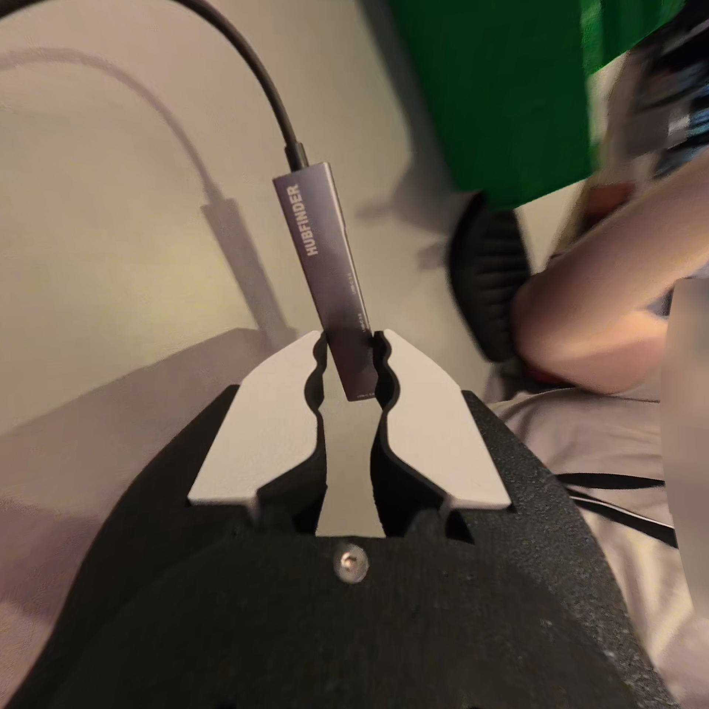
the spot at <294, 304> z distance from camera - 0.177 m
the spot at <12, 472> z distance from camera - 0.110 m
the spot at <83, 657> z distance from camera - 0.040 m
